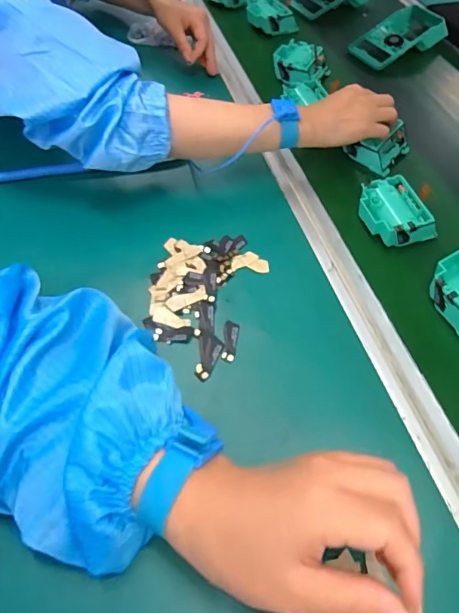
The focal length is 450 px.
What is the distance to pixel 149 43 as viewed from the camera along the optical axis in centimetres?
68.9

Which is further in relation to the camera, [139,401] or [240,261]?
[240,261]

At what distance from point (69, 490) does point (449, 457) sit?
27.0 cm

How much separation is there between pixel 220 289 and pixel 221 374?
8.0cm

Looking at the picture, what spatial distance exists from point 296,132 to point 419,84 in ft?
1.120

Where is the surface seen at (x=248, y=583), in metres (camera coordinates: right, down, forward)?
(0.016, 0.135, 0.284)

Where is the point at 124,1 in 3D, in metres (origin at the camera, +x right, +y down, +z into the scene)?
(-0.171, -0.486, 0.662)

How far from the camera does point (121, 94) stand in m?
0.420

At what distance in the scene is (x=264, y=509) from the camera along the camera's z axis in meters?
0.290

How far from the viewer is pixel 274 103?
462 millimetres

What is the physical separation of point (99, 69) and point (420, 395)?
415 millimetres

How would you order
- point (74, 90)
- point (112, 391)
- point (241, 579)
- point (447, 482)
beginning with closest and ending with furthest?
point (241, 579) → point (112, 391) → point (447, 482) → point (74, 90)

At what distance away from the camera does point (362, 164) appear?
543 mm

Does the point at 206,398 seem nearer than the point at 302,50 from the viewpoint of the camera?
Yes

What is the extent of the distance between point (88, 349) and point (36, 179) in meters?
0.273

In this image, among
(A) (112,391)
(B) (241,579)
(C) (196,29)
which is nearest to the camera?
(B) (241,579)

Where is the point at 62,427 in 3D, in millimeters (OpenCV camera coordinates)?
(-99, 67, 342)

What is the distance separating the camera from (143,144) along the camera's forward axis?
1.459 ft

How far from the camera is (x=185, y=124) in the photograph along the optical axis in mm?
450

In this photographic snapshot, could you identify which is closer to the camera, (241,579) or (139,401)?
(241,579)

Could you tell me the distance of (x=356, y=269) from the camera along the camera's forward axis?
0.471m

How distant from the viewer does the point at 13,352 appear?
34.0 centimetres

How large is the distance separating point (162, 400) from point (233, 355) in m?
0.100
